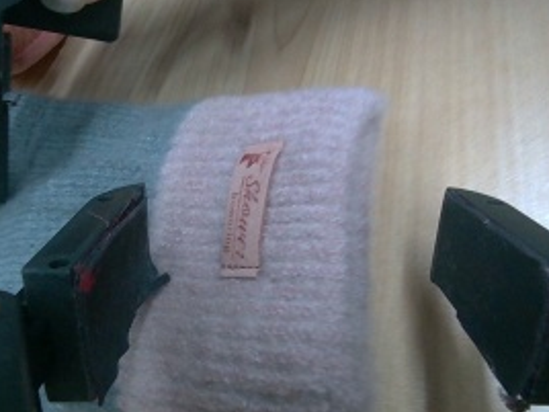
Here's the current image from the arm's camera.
Operator: Do you think point column 255, row 48 or the table at column 537, row 78 is closer to the camera?
Robot: The table at column 537, row 78
Operator: How far back from the lens is the grey-and-pink glove at column 269, row 263? A rough figure will do. Don't use digits.
Robot: Eleven centimetres
Operator: What's the distance between the table at column 537, row 78 and the grey-and-pink glove at column 269, row 263? A rough figure will do. Don't use digits.
Robot: Ten centimetres
Operator: How far back from the lens is point column 470, row 292? A rough figure will do. Don't use digits.
Robot: Nine centimetres
Operator: What's the depth to point column 379, row 136? A rough figure will do. Don't use digits.
Robot: Fourteen centimetres
Operator: How far is point column 255, row 48 away from point column 382, row 56? A rough figure will do. Don't use digits.
Robot: Five centimetres
Operator: In this picture, how far from the camera is point column 382, row 56? A rough figure will do. Don't use digits.
Robot: Sixteen centimetres
Operator: Work out whether point column 320, row 46 or point column 130, row 238 is the more distant one.
Robot: Point column 320, row 46
